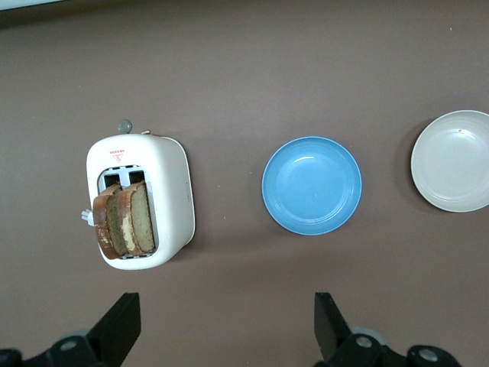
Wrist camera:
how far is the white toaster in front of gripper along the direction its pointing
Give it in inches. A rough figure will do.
Roughly 12 in
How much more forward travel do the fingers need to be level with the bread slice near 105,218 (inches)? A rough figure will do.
Roughly 10 in
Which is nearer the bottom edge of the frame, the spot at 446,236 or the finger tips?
The finger tips
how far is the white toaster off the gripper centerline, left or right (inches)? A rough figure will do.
Left by 7 in
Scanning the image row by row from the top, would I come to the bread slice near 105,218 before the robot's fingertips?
Yes
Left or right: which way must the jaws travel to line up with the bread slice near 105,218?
Left
